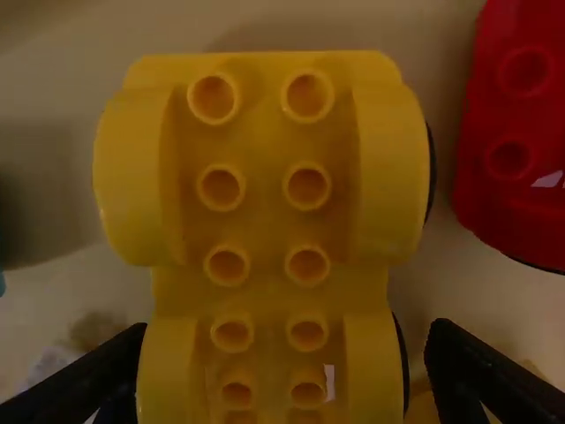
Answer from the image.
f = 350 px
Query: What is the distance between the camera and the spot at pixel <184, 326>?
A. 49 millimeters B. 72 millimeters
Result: B. 72 millimeters
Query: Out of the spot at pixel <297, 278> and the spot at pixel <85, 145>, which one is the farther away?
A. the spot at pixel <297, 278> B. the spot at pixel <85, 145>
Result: B. the spot at pixel <85, 145>
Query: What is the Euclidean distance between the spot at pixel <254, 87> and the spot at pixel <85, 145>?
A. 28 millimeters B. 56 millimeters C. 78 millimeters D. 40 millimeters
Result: B. 56 millimeters
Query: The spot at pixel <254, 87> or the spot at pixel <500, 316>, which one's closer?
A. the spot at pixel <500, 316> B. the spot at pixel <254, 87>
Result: B. the spot at pixel <254, 87>
